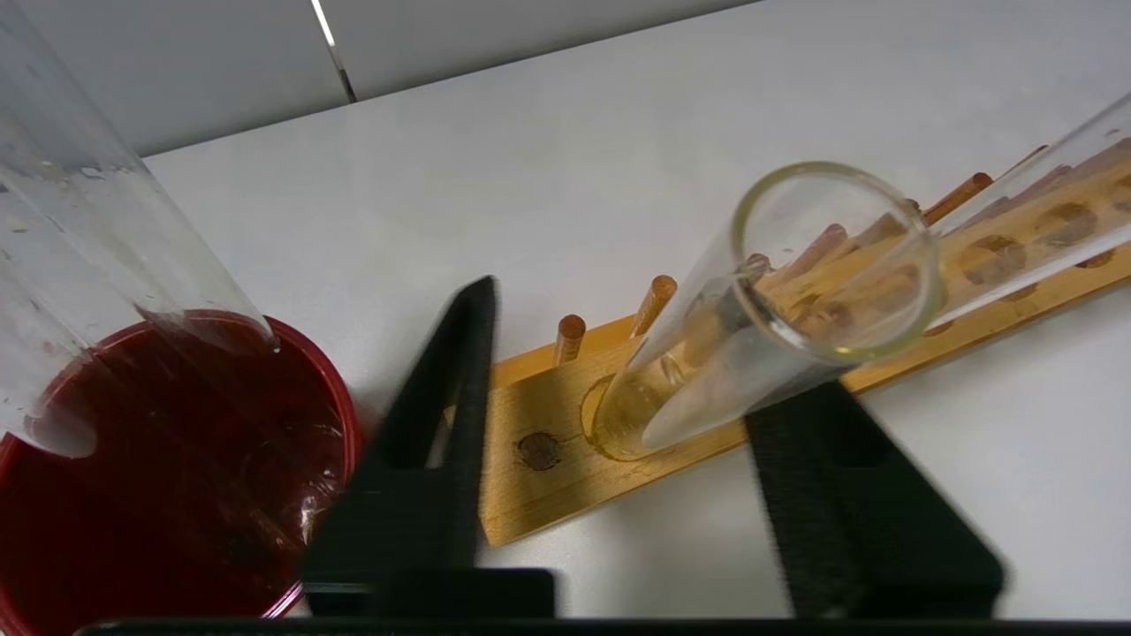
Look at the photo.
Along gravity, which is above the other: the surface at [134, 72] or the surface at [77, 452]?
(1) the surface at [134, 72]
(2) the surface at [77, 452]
2
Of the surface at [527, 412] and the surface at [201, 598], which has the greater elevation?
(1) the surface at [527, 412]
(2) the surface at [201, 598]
1
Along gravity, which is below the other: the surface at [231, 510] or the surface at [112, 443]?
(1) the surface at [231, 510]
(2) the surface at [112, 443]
1
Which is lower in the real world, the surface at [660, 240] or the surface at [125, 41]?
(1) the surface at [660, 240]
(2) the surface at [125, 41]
1
